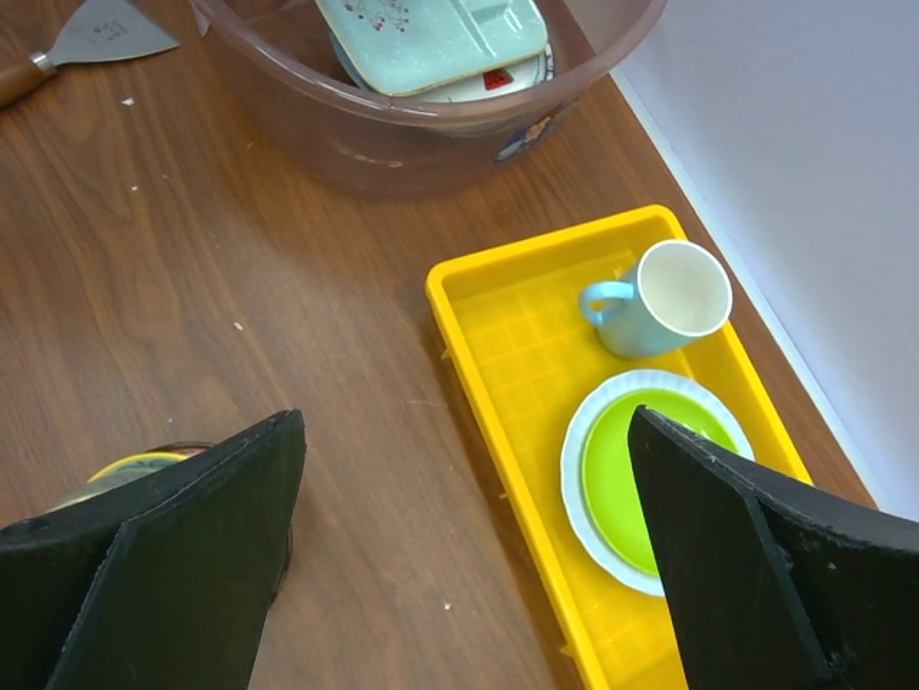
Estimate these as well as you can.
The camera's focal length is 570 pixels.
1. in this photo, which way does the mug have to slide to end up at the yellow tray at column 521, row 345: right or left?
(a) left
(b) right
a
2. Looking at this image, if the gripper moves 20 centimeters forward, will the fingertips travel beyond the yellow tray at column 521, row 345?
(a) Yes
(b) No
b
3. Would the fingertips overshoot the level of the mug were the gripper moved 30 centimeters forward along its axis?
(a) No
(b) Yes
b
